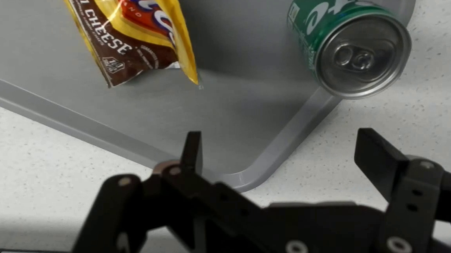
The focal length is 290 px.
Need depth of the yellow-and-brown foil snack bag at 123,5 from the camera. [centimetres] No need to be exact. 21 cm
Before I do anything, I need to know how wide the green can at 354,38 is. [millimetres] 54 mm
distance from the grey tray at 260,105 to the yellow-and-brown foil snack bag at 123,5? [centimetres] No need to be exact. 16 cm
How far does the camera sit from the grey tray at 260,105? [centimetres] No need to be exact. 31 cm
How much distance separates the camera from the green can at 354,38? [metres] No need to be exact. 0.16 m
